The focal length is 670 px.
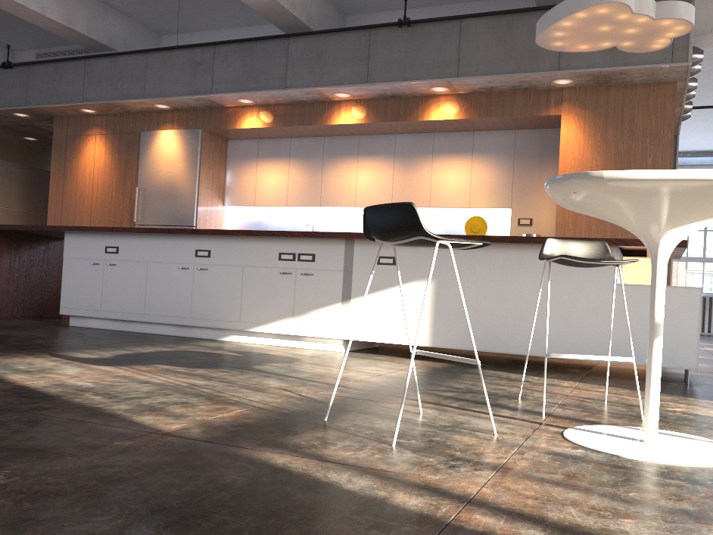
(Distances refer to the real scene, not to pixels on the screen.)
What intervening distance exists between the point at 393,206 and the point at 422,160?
5761mm

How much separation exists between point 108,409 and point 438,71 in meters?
5.34

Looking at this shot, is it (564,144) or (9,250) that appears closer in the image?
(564,144)

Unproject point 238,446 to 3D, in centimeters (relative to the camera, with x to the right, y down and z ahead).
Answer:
(-36, 56, 209)

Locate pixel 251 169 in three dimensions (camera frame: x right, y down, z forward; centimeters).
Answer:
(-139, -129, 899)

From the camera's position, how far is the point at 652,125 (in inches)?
255

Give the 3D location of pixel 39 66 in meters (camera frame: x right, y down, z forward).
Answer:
(-4.24, -2.69, 9.21)

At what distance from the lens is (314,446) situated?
2.14 m

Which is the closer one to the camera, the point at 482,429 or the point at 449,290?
the point at 482,429

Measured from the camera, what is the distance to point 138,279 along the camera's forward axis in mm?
6268

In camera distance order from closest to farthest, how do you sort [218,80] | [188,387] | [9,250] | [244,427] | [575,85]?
[244,427] < [188,387] < [575,85] < [9,250] < [218,80]

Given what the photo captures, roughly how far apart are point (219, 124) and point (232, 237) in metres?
3.18

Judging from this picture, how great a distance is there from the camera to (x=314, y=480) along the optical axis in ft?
5.79

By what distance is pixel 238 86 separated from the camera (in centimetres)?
789

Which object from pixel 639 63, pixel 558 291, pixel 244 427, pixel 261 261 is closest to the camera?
pixel 244 427

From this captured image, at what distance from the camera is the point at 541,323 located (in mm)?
4770

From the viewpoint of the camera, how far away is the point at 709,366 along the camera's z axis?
5954mm

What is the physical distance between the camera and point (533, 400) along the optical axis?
335 cm

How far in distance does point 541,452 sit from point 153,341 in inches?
156

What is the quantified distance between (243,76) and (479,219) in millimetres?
3192

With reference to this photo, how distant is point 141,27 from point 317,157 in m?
3.17

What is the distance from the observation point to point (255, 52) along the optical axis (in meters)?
7.83

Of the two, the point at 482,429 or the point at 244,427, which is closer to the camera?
the point at 244,427
